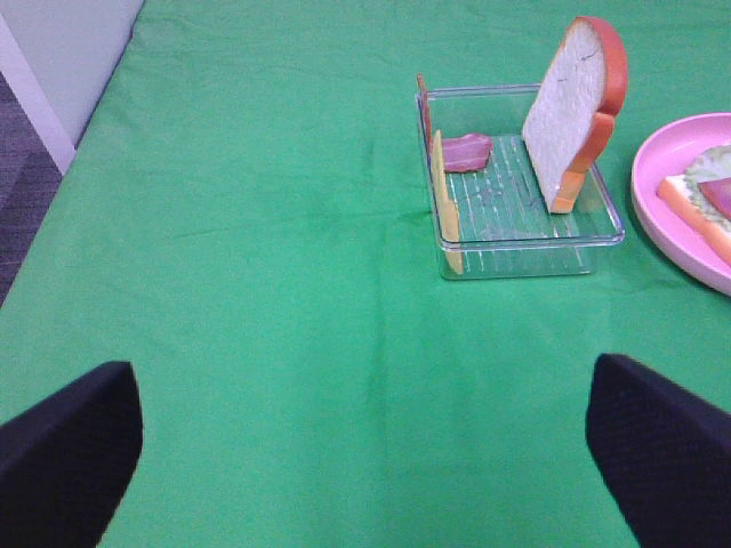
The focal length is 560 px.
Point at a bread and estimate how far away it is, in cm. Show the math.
Location: (569, 120)
Opposite edges: (541, 190), (611, 26)
Size in the image = √((611 − 541)² + (190 − 26)²) = 178 px
Actual size ≈ 13.6 cm
Depth = focal length × actual size ÷ size in the image = 560 × 13.6 ÷ 178 = 42.8 cm
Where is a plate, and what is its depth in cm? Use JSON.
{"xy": [668, 151], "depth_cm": 50.8}
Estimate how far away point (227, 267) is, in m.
0.45
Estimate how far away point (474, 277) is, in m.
0.44
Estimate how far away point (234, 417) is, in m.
0.37
